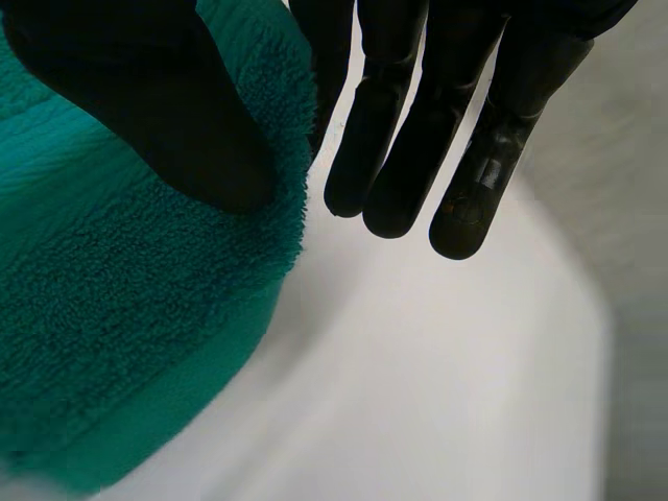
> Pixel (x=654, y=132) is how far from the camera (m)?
0.503 metres.
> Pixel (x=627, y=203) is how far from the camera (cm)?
54.8 centimetres.
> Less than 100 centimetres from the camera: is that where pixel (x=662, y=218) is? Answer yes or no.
Yes.
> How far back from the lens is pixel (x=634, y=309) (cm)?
59.5 centimetres.
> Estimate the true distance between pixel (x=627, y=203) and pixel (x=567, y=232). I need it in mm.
84 millimetres.
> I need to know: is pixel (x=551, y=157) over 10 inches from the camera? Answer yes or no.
Yes.
